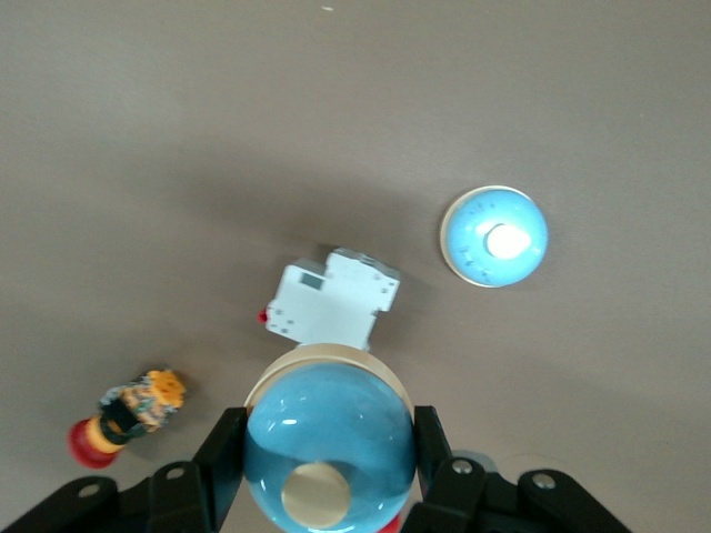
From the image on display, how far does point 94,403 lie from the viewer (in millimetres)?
325

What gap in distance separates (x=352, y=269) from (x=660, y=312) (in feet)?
0.67

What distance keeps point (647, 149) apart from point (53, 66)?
38.8 cm

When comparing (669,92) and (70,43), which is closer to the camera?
(669,92)

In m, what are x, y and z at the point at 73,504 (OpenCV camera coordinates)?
(-0.065, 0.054, 0.098)

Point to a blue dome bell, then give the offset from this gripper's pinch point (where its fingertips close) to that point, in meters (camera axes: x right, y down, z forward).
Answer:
[329, 445], offset (0.002, -0.007, -0.036)

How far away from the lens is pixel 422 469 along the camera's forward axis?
0.13 metres

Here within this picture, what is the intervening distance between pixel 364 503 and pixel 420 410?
0.115ft

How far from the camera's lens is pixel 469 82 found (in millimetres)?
266

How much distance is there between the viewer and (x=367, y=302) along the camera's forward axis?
0.849 ft

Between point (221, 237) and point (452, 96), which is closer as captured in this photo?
point (452, 96)

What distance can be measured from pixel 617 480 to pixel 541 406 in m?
0.08

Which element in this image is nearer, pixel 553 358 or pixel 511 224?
pixel 511 224

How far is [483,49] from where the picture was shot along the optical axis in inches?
10.31

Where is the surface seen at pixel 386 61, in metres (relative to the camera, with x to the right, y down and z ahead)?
(0.018, -0.130, 0.268)

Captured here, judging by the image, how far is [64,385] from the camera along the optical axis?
32.5 cm

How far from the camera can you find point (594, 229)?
273 mm

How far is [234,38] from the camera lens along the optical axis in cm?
27.4
